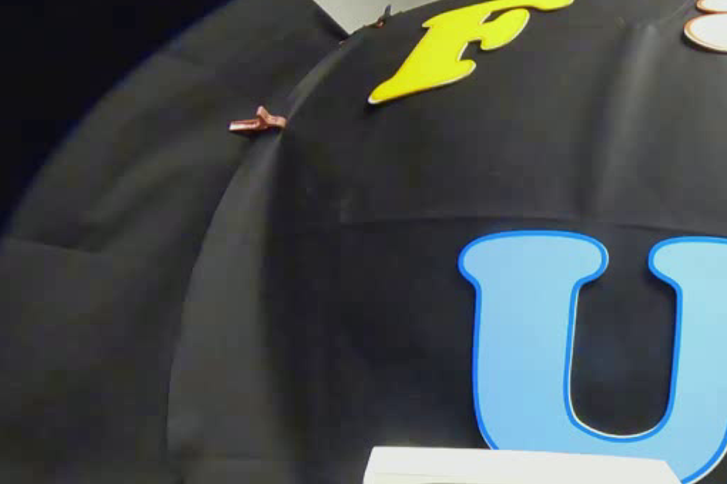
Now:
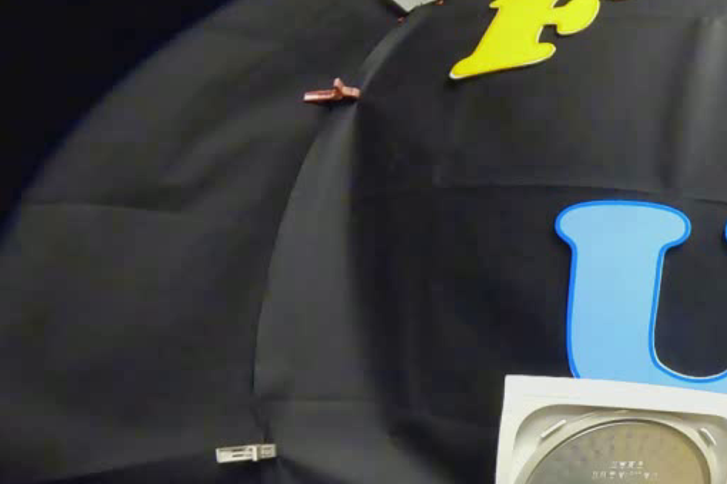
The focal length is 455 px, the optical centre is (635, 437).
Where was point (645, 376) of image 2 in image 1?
[554, 438]
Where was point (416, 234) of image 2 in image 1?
[323, 275]
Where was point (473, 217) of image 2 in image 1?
[378, 255]
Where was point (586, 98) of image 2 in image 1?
[502, 118]
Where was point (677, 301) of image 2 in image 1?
[596, 344]
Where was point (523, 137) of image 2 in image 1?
[432, 164]
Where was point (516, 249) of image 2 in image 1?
[419, 291]
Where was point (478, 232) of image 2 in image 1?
[381, 272]
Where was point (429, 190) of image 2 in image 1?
[337, 226]
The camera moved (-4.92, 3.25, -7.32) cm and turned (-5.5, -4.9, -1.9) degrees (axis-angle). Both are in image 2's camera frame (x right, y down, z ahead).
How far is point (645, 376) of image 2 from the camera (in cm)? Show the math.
Match in image 1: (554, 438)
Lens distortion: too large to triangulate
Depth ≈ 56.8 cm
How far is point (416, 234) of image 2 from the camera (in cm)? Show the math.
Match in image 1: (323, 275)
Lens distortion: too large to triangulate
Depth ≈ 55.2 cm
